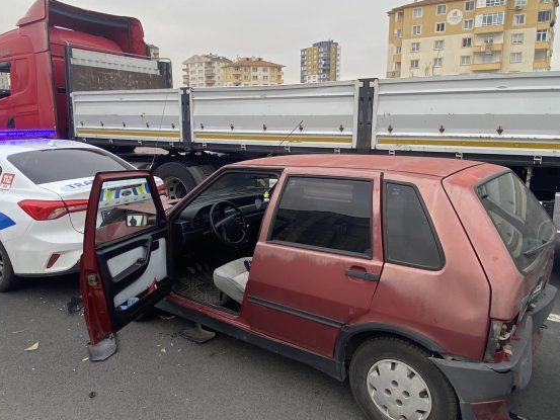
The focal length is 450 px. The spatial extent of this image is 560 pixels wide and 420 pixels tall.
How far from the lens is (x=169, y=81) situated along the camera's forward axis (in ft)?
31.3

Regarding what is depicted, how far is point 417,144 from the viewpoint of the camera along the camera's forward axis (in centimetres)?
488

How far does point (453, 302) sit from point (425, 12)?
212 ft

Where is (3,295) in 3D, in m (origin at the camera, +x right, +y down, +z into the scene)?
(-2.63, 0.80, 4.16)

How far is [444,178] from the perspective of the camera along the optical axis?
92.9 inches

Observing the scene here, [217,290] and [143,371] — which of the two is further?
[217,290]

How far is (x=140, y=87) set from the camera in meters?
9.13

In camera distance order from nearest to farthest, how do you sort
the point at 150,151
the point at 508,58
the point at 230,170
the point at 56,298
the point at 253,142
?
the point at 230,170 → the point at 56,298 → the point at 253,142 → the point at 150,151 → the point at 508,58

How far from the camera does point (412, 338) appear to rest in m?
2.24

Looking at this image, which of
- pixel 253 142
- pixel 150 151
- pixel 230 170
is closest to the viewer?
pixel 230 170

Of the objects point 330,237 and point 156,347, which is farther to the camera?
point 156,347

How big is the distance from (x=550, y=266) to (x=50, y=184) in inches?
157

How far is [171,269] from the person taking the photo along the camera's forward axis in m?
3.32

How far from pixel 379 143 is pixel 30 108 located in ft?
21.3

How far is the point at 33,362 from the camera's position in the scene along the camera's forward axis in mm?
3073

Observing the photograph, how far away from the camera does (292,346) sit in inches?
109

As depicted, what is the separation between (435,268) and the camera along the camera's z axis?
2.21 meters

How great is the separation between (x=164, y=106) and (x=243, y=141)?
150 cm

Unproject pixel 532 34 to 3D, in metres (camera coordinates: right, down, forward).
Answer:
(29.69, -20.83, 54.56)

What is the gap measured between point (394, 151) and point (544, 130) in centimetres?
139

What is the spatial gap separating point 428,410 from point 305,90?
3943mm

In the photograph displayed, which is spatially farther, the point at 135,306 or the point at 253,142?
the point at 253,142

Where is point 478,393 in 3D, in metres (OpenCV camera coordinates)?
(0.90, 0.84, 2.15)
